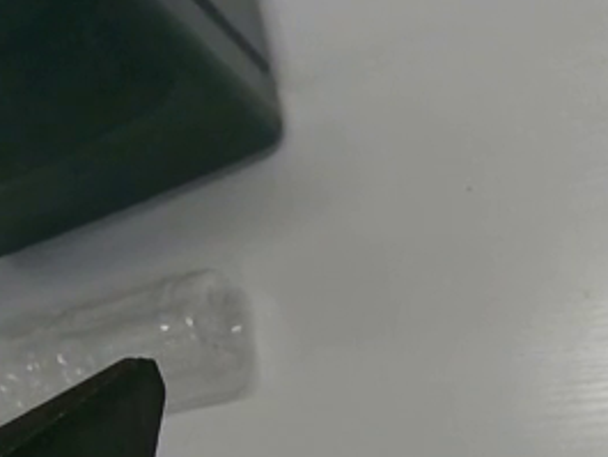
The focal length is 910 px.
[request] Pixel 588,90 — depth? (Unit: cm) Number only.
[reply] 46.7
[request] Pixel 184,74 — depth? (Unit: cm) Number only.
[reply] 42.0
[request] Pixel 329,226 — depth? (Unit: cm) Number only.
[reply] 50.4
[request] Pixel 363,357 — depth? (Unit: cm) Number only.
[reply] 47.8
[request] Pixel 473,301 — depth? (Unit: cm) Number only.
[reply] 46.3
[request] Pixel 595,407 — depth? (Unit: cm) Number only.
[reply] 42.8
